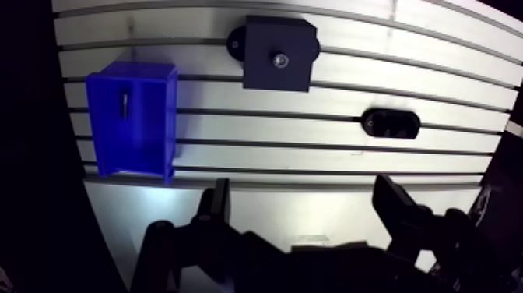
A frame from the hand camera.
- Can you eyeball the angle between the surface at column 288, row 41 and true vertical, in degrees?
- Roughly 89°
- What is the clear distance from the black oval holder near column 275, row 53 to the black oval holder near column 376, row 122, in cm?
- Roughly 12.9 cm
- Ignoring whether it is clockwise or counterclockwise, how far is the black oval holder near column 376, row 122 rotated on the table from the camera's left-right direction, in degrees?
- Roughly 4°
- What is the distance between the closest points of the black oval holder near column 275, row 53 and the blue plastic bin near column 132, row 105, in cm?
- Roughly 6.7 cm
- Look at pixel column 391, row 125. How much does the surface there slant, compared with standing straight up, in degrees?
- Roughly 22°
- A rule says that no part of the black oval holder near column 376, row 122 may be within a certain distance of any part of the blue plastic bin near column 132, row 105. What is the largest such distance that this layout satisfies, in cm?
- Roughly 26.3 cm
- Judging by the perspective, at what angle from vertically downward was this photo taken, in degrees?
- Roughly 31°
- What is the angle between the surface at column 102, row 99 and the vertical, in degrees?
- Roughly 5°
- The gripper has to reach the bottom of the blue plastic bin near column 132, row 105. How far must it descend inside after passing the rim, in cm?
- Roughly 7.2 cm
